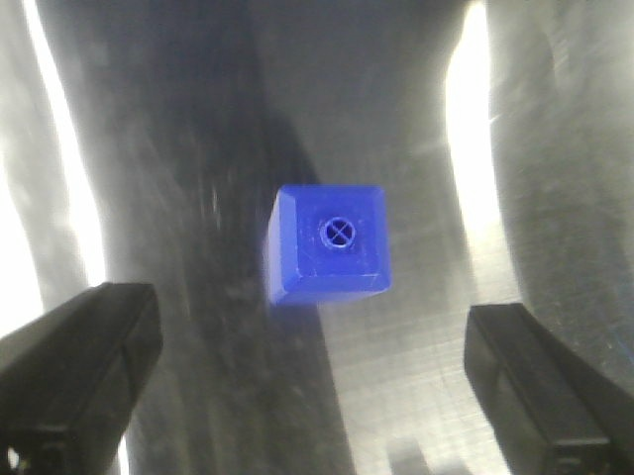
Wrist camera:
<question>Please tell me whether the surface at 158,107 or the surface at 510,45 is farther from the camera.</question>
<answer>the surface at 510,45</answer>
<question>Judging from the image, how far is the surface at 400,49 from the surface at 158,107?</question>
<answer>approximately 155 millimeters</answer>
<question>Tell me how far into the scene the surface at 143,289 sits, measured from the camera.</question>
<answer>approximately 105 millimeters</answer>
